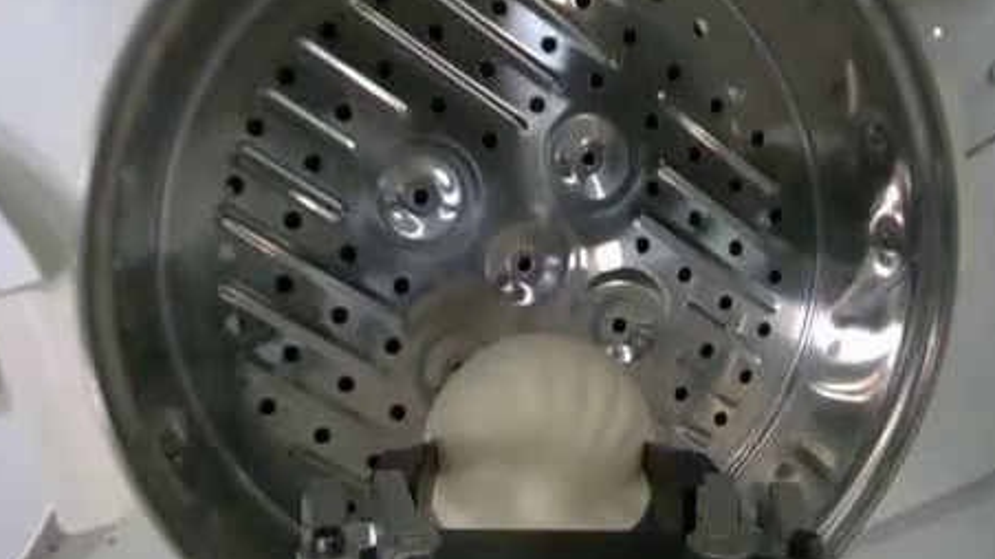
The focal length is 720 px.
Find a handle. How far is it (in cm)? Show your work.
Pixel: (31, 315)
Endpoints: (24, 289), (103, 527)
Span in the image = √((103 - 24)² + (527 - 289)²) = 251 px
Actual span ≈ 7.8 cm
Distance from the camera = focal length × actual span / span in the image = 720 × 7.8 / 251 = 22.4 cm
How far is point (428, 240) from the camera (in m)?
0.291
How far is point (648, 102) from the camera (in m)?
0.305
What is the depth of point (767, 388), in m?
0.333
